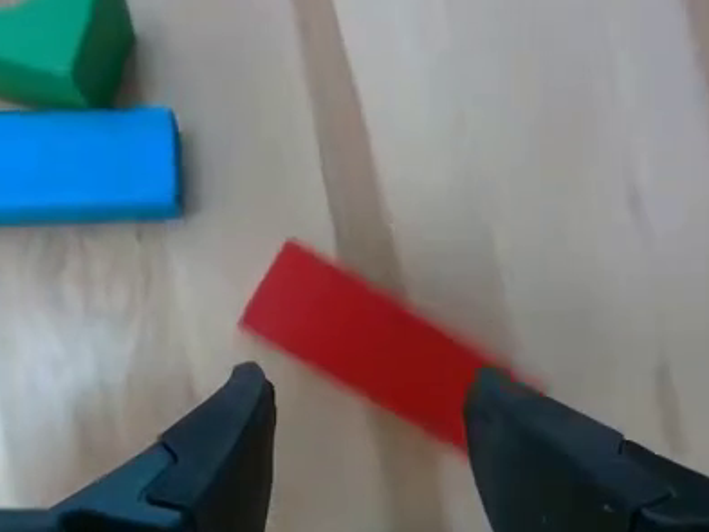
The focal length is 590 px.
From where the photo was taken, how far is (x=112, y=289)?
144 millimetres

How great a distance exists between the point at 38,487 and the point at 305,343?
74 mm

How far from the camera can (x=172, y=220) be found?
14.9 cm

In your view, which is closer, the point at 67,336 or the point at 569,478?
the point at 569,478

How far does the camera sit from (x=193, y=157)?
0.153 metres

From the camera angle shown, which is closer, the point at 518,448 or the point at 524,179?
the point at 518,448

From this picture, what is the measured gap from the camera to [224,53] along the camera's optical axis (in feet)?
0.519

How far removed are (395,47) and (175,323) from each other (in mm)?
97

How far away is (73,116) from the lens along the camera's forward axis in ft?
0.434

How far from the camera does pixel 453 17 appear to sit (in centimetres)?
17.3

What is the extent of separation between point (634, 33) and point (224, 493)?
18.1cm

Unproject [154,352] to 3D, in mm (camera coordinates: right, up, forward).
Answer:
(-51, -22, 144)

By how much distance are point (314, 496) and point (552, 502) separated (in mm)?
86

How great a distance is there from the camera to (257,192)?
0.507 ft

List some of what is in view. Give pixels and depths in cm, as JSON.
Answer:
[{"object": "blue bar", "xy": [8, 165], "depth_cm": 12.8}, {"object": "red block", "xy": [367, 345], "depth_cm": 14.9}]

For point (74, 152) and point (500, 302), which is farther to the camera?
point (500, 302)

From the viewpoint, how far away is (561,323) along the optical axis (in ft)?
0.545

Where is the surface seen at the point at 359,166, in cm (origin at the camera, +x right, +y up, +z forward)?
(0.1, 2.7, 16.1)
